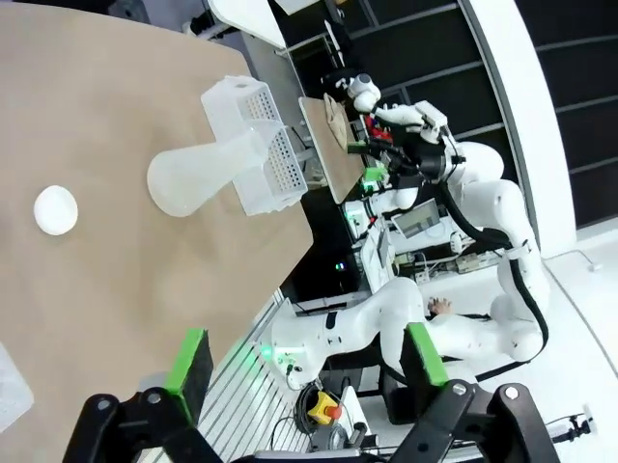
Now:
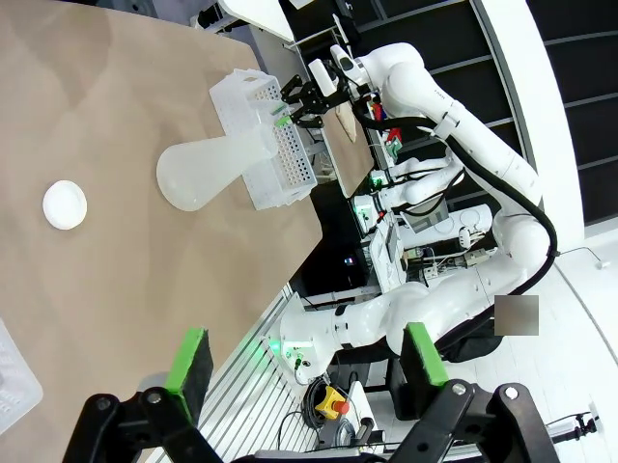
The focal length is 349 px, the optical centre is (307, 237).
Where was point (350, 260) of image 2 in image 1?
[341, 266]
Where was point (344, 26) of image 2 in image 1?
[335, 32]
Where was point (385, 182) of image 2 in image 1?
[376, 188]
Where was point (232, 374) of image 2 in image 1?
[224, 379]
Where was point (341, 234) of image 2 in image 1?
[332, 240]
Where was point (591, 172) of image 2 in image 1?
[583, 175]
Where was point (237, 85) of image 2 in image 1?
[228, 91]
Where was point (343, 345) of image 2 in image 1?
[335, 350]
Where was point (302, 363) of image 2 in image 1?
[294, 368]
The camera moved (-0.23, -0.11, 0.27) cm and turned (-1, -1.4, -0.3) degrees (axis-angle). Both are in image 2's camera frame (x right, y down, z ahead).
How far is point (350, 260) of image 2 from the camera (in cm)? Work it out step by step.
Match in image 1: (341, 266)
Lens distortion: small
With the camera's turn undone = (341, 266) rotated by (1, 1.4, 0.3) degrees = (349, 260)
Parallax in x = 349 - 350 = -1 px, too small to triangulate
Depth by eye ≈ 278.1 cm
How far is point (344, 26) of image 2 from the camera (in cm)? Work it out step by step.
Match in image 1: (335, 32)
Lens distortion: too large to triangulate
Depth by eye ≈ 382.2 cm
